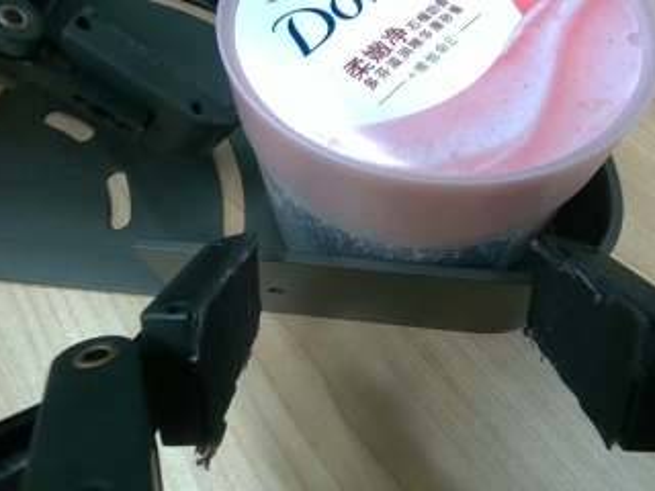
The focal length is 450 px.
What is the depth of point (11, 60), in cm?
10.9
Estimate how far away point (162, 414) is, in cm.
6.7
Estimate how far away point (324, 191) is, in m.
0.091
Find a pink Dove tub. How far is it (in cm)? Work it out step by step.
Position in the image: (437, 111)
Opposite edges: (246, 132), (625, 132)
Apparent size = 625 - 246 = 379 px
Actual size ~ 7.5 cm
Depth = focal length * actual size / apparent size = 450 * 7.5 / 379 = 8.9 cm
